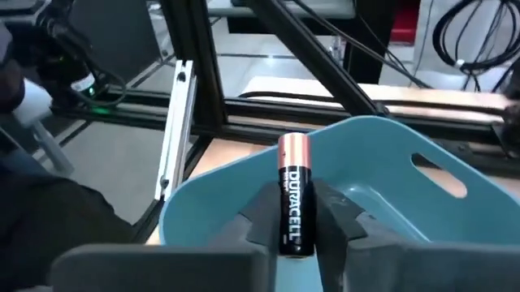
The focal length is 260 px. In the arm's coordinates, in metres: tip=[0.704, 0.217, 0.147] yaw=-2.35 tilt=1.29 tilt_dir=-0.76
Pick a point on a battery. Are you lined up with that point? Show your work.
Battery: at (293, 199)
Where the gripper would land if lowered vertically: (289, 192)
Gap right in the image ≈ 0.001 m
Gap up in the image ≈ -0.015 m
Image right, in the arm's axes = (cos(yaw), sin(yaw)) = (cos(-2.35), sin(-2.35)) = (-0.703, -0.711)
Image up, in the arm's axes = (-sin(yaw), cos(yaw)) = (0.711, -0.703)
Move = gap right × image right + gap up × image up = 0.001 × (-0.703, -0.711) + (-0.015) × (0.711, -0.703) = (-0.011, 0.010) m
Target = tip + move = (0.704, 0.217) + (-0.011, 0.010) = (0.693, 0.227) m
Length of the move = √((-0.011)² + 0.010²) = 0.015 m
Lined up (within 0.02 m)? 0.015 < 0.02, so yes
